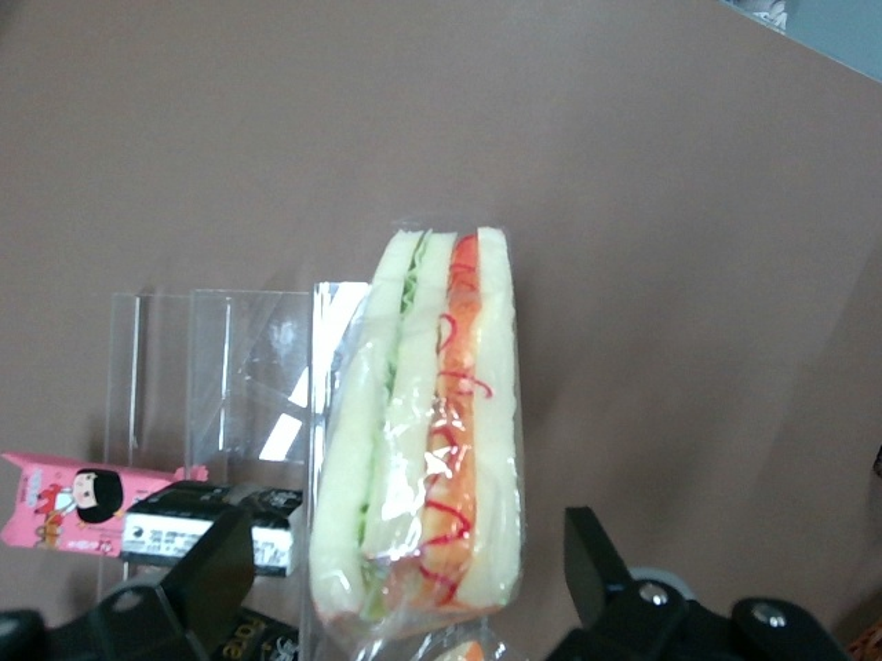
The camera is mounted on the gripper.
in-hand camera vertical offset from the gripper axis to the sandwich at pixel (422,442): 1 in up.
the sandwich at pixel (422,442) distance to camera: 6 in.
